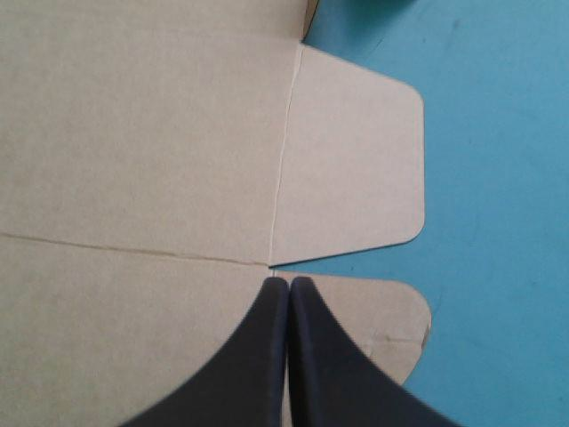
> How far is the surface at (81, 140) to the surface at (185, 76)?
Approx. 3.5 inches
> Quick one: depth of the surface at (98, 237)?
Approx. 10.8 inches
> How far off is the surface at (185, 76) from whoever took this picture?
Approx. 13.3 inches
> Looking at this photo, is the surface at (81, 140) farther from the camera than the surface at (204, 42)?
No
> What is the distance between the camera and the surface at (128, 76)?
Approx. 13.3 inches
